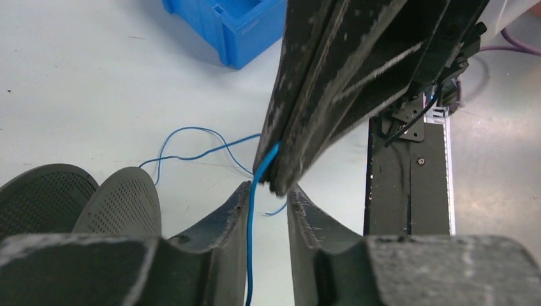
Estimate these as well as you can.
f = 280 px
Distance from the spot at (55,178) to the spot at (301,291), in mm? Answer: Roughly 255 millimeters.
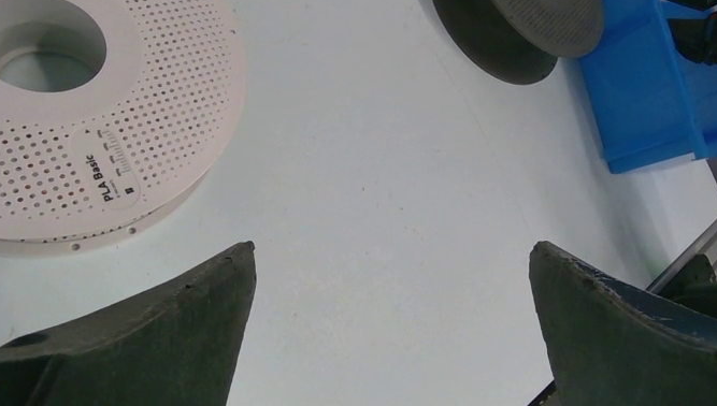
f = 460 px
Distance from the spot at (508,260) to the spot at (632,115), in mm? Answer: Roughly 244 millimeters.
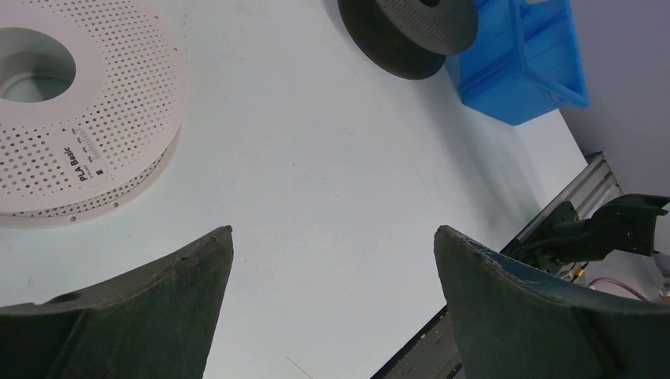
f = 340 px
Distance from the spot at (224,69) to the spot at (451,279), in mm? Answer: Roughly 329 millimeters.
